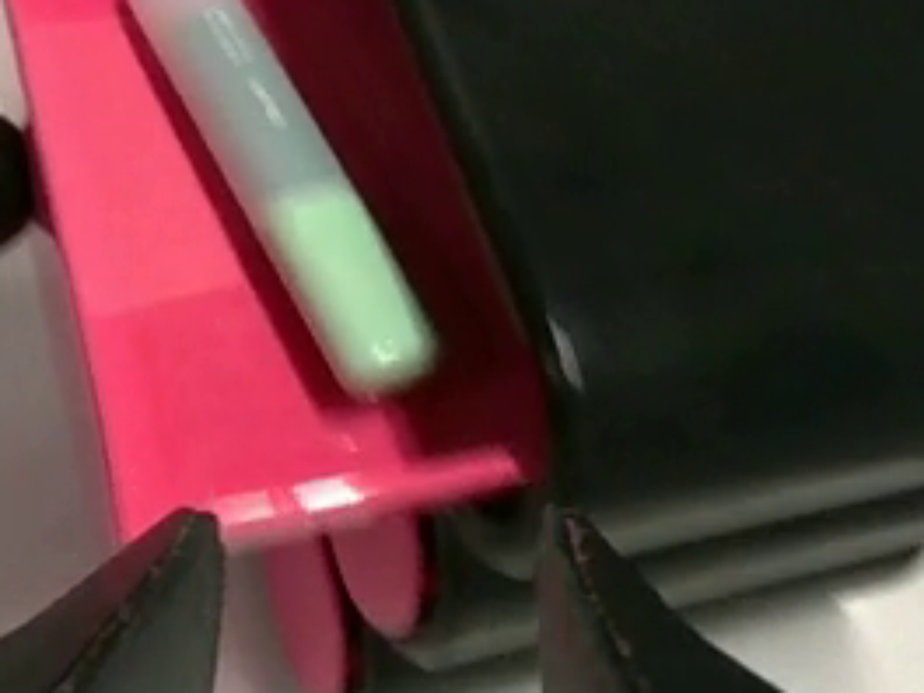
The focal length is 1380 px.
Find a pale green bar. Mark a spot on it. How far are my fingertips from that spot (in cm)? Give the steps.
Where the fingertips would meet: pixel (376, 548), depth ≈ 14.9 cm
Pale green bar: pixel (288, 183), depth ≈ 28.4 cm
Forward = object depth − fingertip depth = 28.4 − 14.9 = 13.5 cm
Right of the fingertips ≈ -2.4 cm
Down from the fingertips ≈ -6.0 cm
Straight-line distance = √(forward² + right² + down²) = √(13.5² + (-2.4)² + (-6.0)²) = 15.0 cm
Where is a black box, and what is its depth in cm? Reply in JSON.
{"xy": [785, 96], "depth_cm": 29.2}
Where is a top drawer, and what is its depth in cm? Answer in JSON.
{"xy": [68, 61], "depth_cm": 30.5}
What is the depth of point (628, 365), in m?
0.247
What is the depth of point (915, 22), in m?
0.319
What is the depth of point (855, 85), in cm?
30.1
